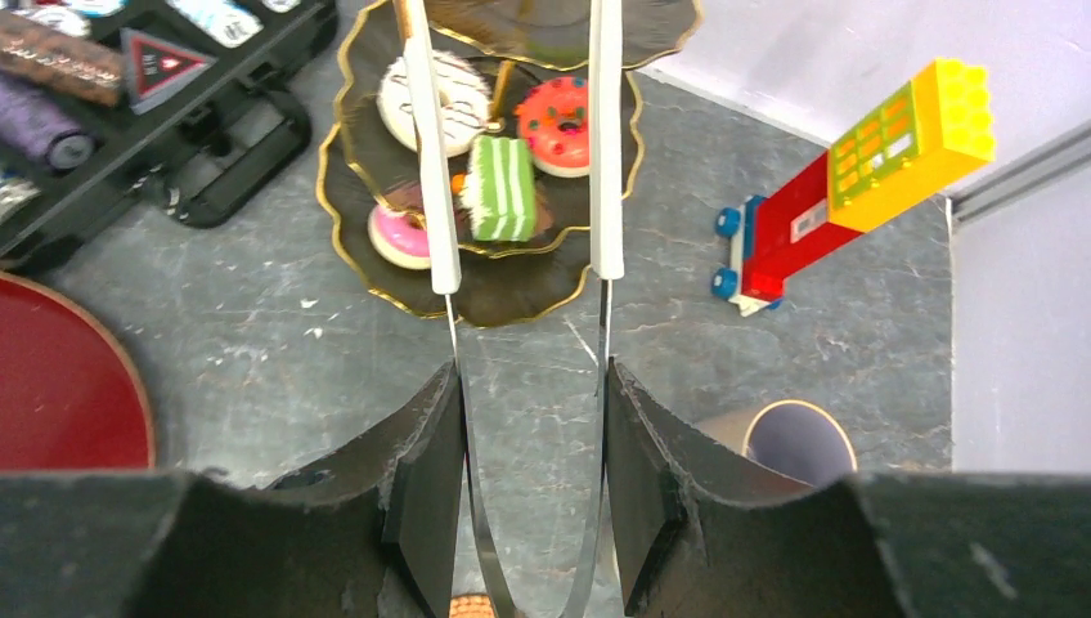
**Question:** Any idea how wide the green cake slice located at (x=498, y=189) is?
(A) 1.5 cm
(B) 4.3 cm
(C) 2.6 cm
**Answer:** (B)

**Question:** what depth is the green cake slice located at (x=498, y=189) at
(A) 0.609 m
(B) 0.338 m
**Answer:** (B)

